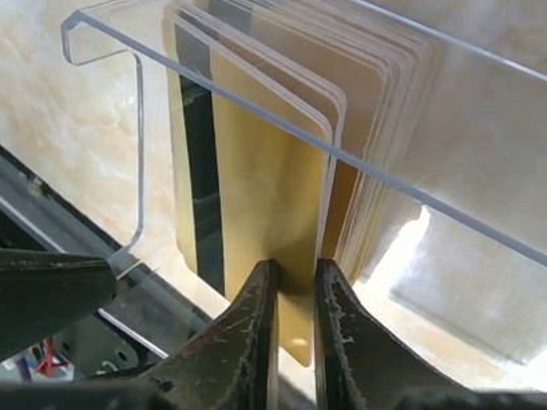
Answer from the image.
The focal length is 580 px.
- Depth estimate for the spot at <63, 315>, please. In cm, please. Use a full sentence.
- The spot at <63, 315> appears at a camera distance of 13.9 cm.
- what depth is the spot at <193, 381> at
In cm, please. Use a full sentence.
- In this image, the depth of the spot at <193, 381> is roughly 7.6 cm.
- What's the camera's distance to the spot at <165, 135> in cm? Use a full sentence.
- Seen from the camera, the spot at <165, 135> lies at a depth of 21.8 cm.
